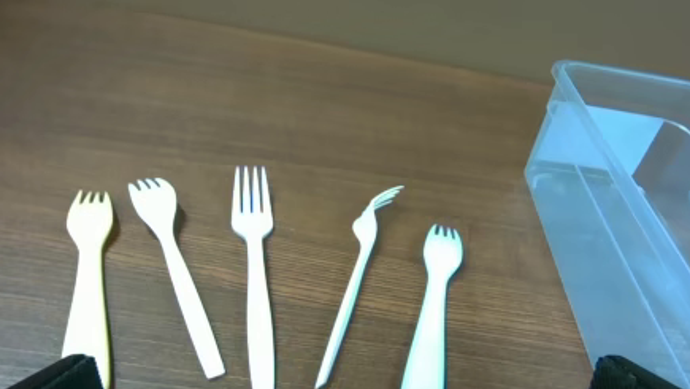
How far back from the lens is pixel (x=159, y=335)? about 0.273 meters
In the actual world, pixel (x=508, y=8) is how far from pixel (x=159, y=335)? about 0.491 meters
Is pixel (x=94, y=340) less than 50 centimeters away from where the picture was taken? yes
